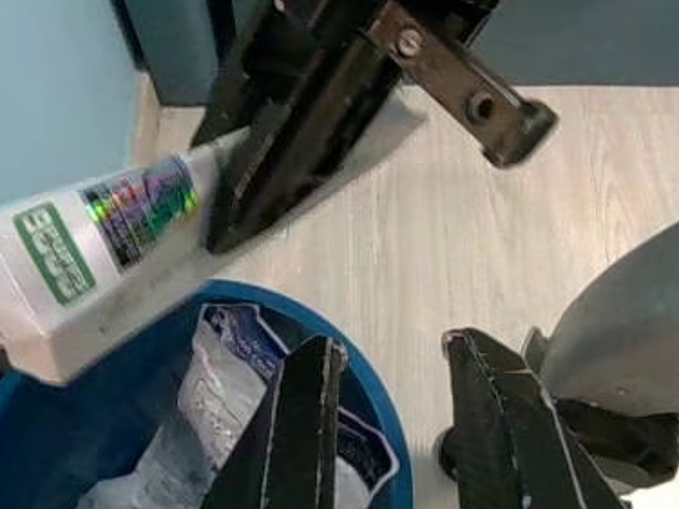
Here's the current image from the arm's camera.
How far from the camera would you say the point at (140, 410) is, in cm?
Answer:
59.0 cm
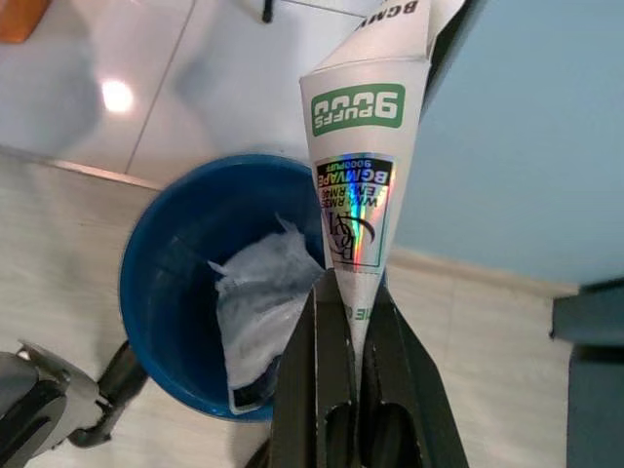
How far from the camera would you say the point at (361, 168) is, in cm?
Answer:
7.1 cm
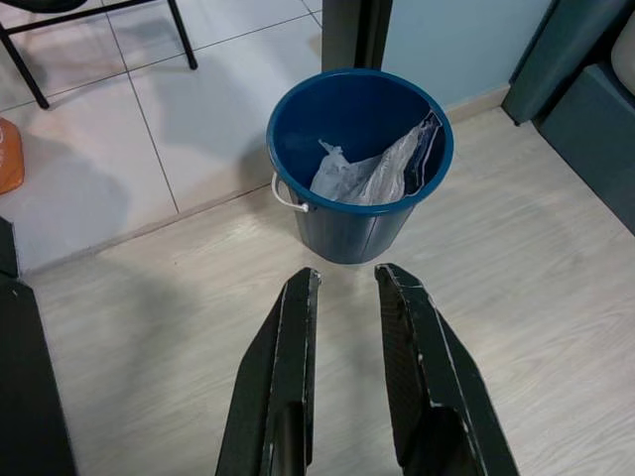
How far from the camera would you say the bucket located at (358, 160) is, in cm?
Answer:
87.4 cm
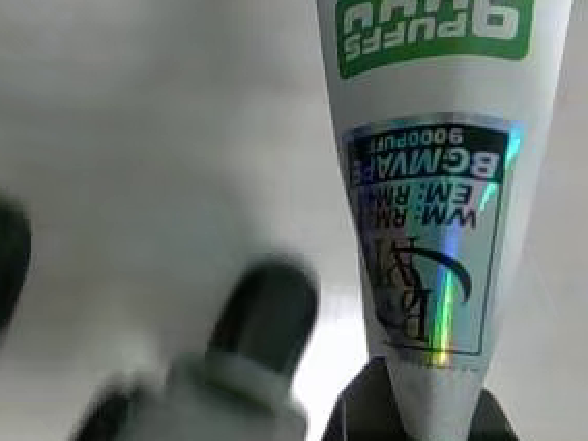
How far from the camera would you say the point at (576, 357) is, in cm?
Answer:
63.6 cm
